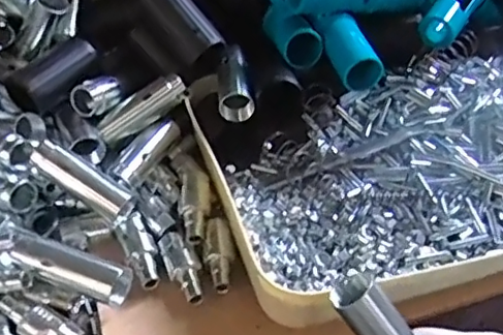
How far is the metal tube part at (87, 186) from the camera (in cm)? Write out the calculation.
Endpoints: (34, 146), (127, 212)
Actual size ≈ 7.6 cm
Apparent size = √((127 − 34)² + (212 − 146)²) = 114 px
Focal length ≈ 610 px
Distance from the camera = focal length × actual size / apparent size = 610 × 7.6 / 114 = 40.7 cm
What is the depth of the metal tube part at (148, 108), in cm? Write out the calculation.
Endpoints: (100, 136), (184, 83)
Actual size ≈ 7.4 cm
Apparent size = √((184 − 100)² + (136 − 83)²) = 99 px
Distance from the camera = focal length × actual size / apparent size = 610 × 7.4 / 99 = 45.6 cm
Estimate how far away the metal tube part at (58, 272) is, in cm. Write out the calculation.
Endpoints: (0, 242), (130, 290)
Actual size ≈ 8.5 cm
Apparent size = √((130 − 0)² + (290 − 242)²) = 139 px
Distance from the camera = focal length × actual size / apparent size = 610 × 8.5 / 139 = 37.3 cm
